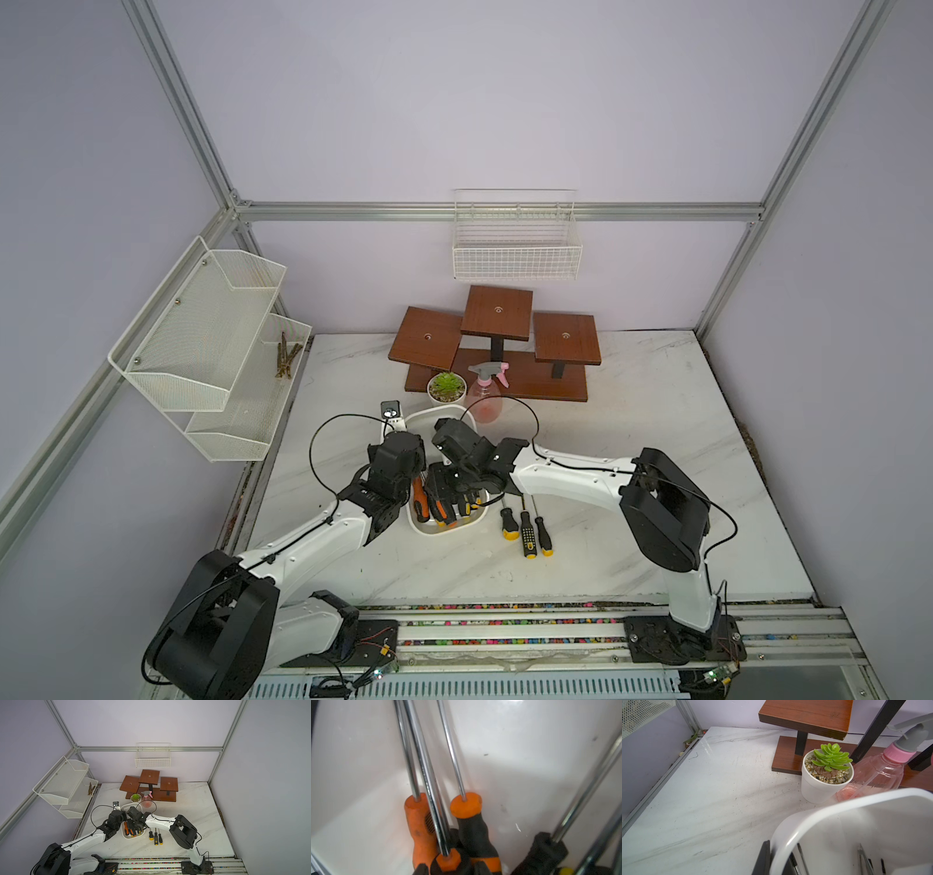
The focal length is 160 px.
closer to the fingers: the orange-handled screwdriver at 421,829 or the box at 519,742
The orange-handled screwdriver.

